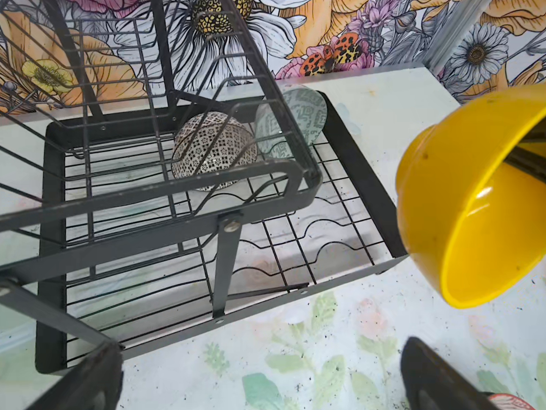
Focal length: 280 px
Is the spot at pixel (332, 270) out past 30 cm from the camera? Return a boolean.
True
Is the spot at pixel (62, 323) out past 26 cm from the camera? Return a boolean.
False
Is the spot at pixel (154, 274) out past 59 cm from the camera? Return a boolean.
False
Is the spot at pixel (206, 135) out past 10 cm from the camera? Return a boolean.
True
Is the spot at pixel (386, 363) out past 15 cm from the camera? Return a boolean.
True
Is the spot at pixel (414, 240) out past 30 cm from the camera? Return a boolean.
False
